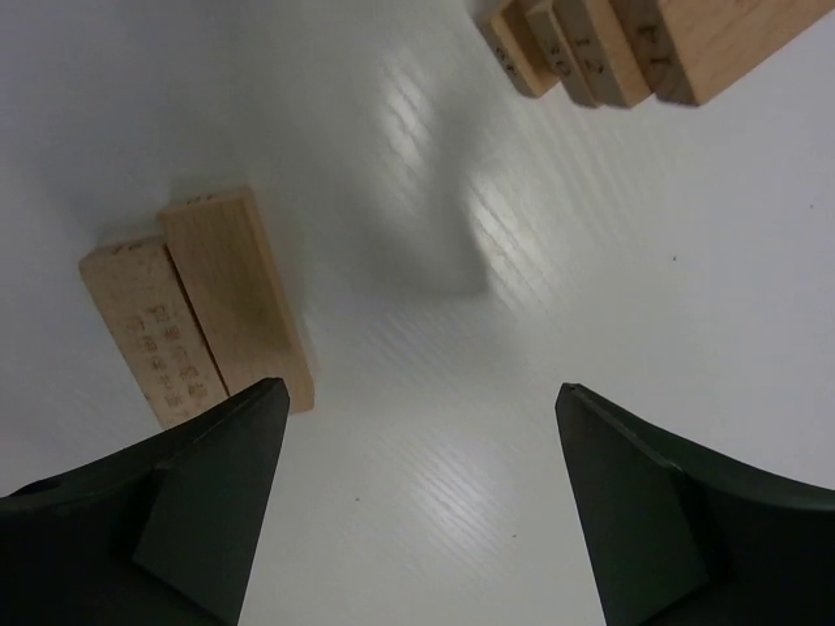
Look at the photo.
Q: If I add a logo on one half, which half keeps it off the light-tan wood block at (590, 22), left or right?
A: left
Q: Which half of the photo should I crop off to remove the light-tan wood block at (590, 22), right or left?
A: right
